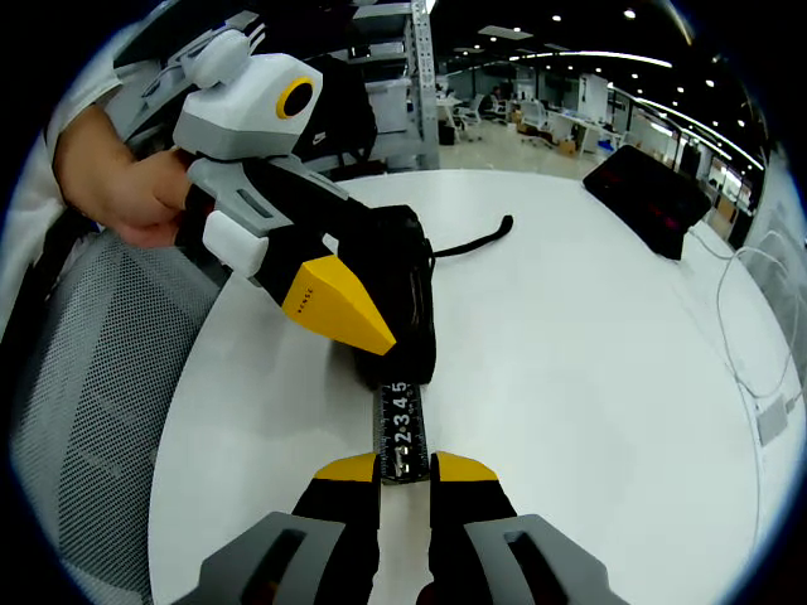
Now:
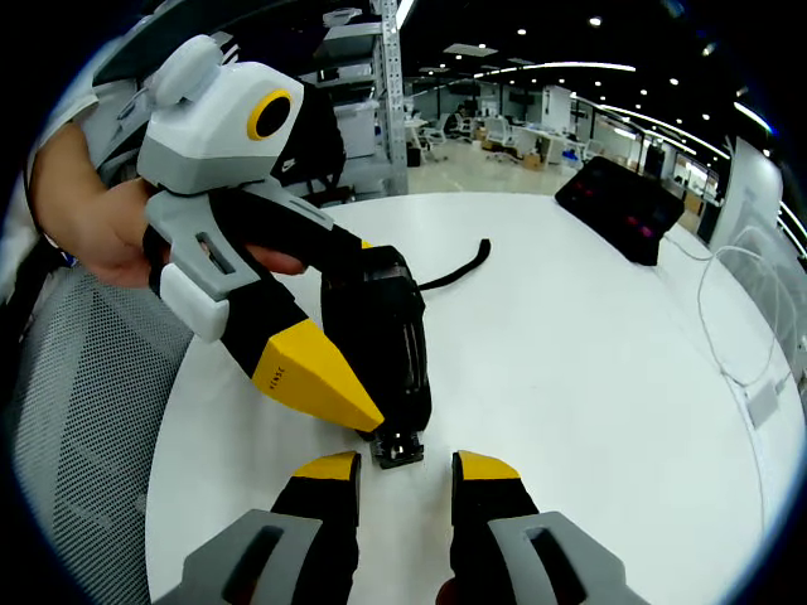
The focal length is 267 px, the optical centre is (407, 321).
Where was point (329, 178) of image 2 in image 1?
[360, 152]
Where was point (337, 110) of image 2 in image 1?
[368, 86]
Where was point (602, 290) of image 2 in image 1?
[621, 276]
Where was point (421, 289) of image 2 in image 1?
[436, 253]
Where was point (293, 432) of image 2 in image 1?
[303, 385]
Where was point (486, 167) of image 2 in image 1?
[520, 149]
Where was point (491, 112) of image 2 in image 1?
[527, 96]
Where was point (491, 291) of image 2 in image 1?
[508, 266]
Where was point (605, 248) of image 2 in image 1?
[629, 237]
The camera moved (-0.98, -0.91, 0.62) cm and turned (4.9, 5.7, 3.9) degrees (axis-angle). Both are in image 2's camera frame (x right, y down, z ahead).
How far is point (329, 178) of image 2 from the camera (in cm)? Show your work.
In image 1: (360, 152)
Lens distortion: too large to triangulate
Depth by eye ≈ 82.8 cm
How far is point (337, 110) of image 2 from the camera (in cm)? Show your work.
In image 1: (368, 86)
Lens distortion: too large to triangulate
Depth by eye ≈ 74.0 cm
